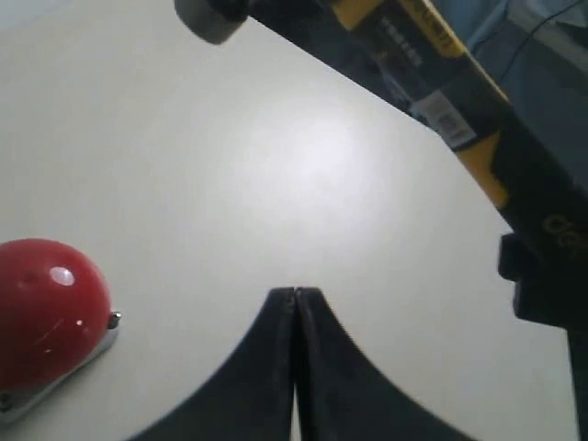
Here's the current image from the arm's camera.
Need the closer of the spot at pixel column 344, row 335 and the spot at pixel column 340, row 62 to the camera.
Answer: I'd say the spot at pixel column 344, row 335.
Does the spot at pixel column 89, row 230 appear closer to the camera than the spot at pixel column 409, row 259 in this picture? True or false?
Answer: True
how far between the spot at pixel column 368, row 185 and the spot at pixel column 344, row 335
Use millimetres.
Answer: Somewhere around 454 mm.
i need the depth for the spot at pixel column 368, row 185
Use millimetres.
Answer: Its depth is about 535 mm.
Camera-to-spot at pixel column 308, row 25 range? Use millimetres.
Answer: It's roughly 2174 mm from the lens.
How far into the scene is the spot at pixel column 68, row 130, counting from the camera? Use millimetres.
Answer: 405 mm, roughly.
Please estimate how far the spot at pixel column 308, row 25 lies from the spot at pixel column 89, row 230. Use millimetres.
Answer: roughly 2021 mm
